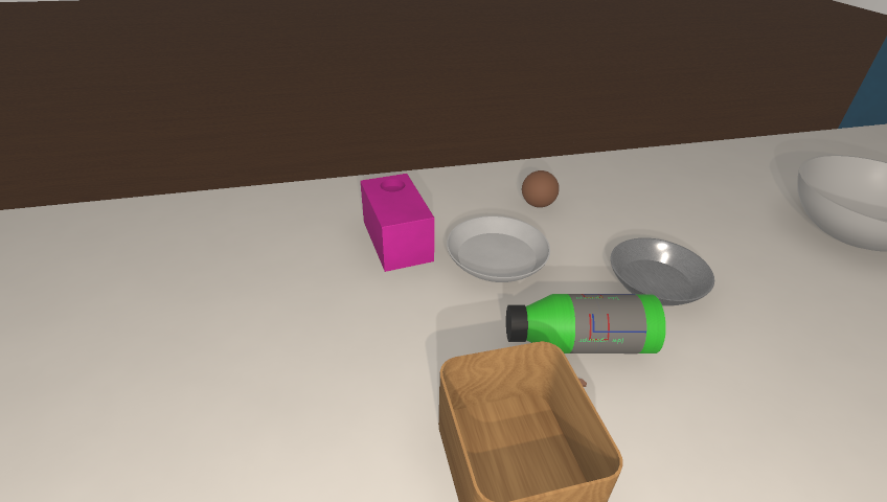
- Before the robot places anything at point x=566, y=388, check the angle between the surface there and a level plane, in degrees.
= 90
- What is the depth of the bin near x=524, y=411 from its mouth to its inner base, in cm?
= 5.7
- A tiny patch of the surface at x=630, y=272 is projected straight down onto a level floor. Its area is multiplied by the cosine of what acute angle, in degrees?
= 0
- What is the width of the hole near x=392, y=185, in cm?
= 2.6
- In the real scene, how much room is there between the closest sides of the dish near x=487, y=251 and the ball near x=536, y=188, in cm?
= 4.8
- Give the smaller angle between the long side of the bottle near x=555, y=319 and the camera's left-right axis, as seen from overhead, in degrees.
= 1
